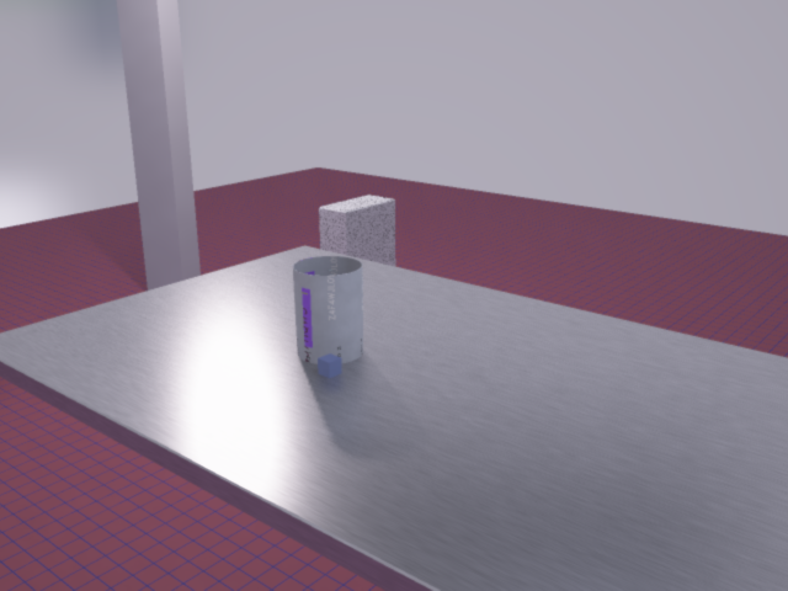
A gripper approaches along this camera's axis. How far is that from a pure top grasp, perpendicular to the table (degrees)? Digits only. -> 71
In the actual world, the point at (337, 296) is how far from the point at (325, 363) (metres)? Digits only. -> 0.089
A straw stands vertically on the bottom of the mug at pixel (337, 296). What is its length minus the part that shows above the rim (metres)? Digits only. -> 0.117
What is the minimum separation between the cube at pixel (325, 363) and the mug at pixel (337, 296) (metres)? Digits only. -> 0.013
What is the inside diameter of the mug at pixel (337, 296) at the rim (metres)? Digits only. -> 0.091
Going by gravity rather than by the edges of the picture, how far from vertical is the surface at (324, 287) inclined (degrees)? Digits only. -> 0
